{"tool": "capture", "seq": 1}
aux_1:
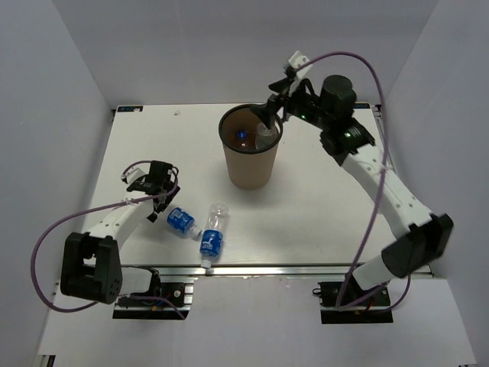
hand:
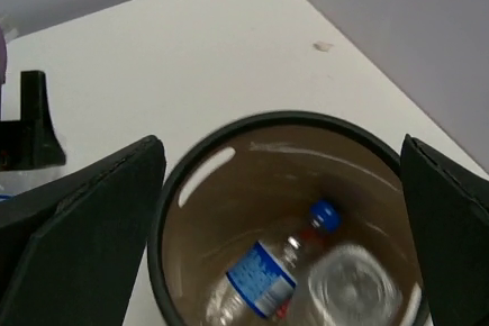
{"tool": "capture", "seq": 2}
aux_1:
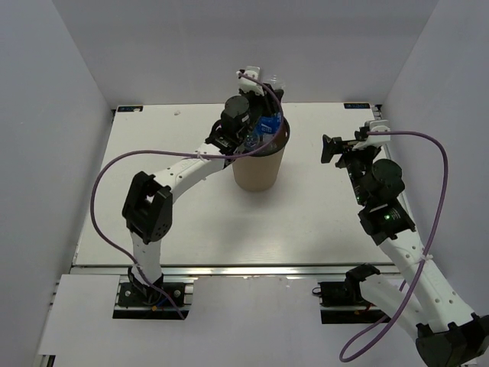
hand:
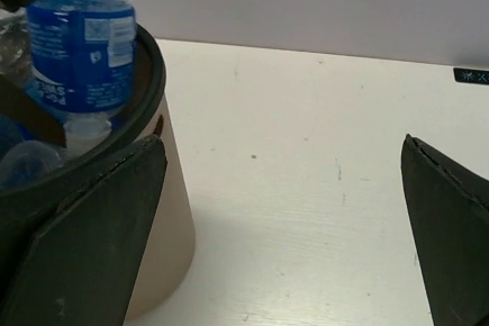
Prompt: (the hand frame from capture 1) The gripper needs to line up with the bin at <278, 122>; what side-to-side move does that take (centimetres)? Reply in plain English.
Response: Something like 1.2 centimetres left.

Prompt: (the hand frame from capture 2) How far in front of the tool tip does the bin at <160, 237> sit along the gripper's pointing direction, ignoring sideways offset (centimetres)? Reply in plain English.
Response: Approx. 7.1 centimetres.

